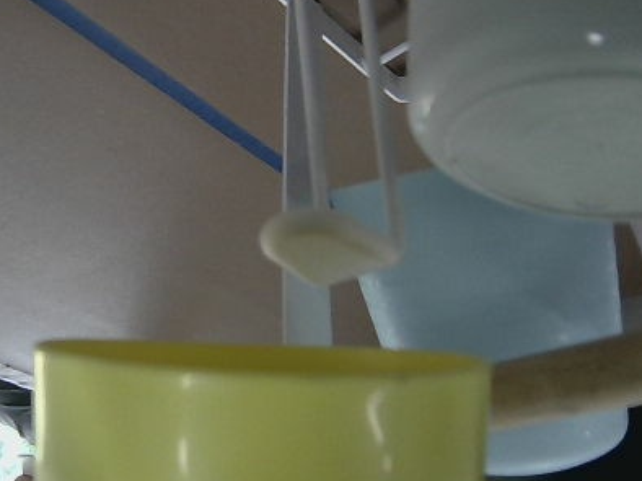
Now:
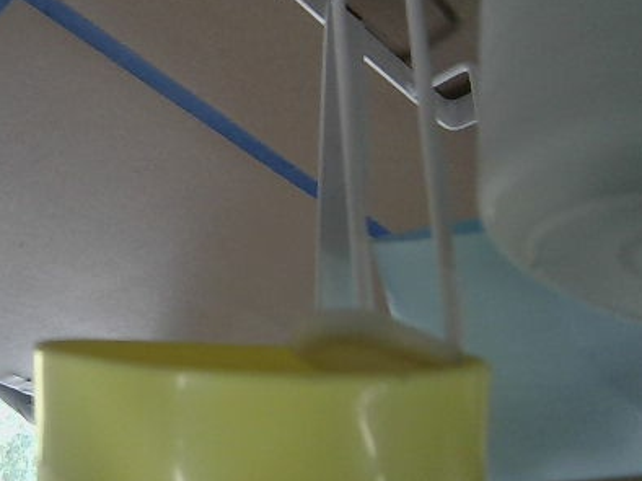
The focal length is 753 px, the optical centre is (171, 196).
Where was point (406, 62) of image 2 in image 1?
[358, 40]
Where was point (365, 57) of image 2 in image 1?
[323, 36]
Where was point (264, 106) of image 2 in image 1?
[233, 85]
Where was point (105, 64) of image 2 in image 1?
[85, 47]
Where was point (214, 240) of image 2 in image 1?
[187, 217]
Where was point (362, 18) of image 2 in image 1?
[320, 1]
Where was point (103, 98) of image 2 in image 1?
[83, 80]
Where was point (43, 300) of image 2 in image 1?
[22, 283]
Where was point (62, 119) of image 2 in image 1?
[45, 101]
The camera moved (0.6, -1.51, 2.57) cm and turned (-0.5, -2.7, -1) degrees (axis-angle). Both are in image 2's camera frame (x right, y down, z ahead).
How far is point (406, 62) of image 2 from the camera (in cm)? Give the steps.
Match in image 1: (358, 40)
Lens distortion: small
Corrected for the turn = (358, 40) rotated by (0.5, 2.7, 1) degrees = (399, 35)
Disparity in y = 35 - 62 = -27 px
Pixels from centre = 35 - 196 = -161 px
Depth = (focal length * move down - pixels from centre * move ahead) / disparity = (753 * (-1.51) - (-161) * 2.57) / (-27) = (-1137.03 - (-413.77)) / (-27) = -723.26 / (-27) = 26.8 cm
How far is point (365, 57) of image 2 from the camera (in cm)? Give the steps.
Match in image 1: (323, 36)
Lens distortion: small
Corrected for the turn = (323, 36) rotated by (0.5, 2.7, 1) degrees = (364, 30)
Disparity in y = 30 - 57 = -27 px
Pixels from centre = 30 - 196 = -166 px
Depth = (focal length * move down - pixels from centre * move ahead) / disparity = (753 * (-1.51) - (-166) * 2.57) / (-27) = (-1137.03 - (-426.62)) / (-27) = -710.41 / (-27) = 26.3 cm
